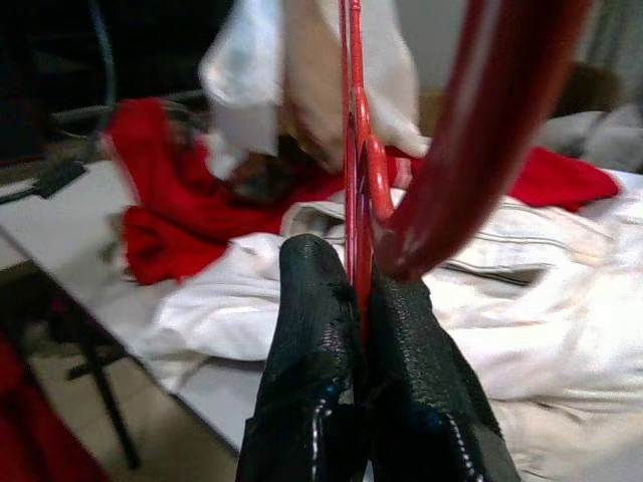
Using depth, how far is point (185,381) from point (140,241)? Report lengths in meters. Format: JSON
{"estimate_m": 0.149}
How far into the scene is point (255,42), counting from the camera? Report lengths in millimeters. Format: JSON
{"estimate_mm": 256}
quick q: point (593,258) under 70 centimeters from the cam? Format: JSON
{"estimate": true}
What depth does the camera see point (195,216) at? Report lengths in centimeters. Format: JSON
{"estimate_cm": 35.8}
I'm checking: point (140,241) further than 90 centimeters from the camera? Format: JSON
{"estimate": false}
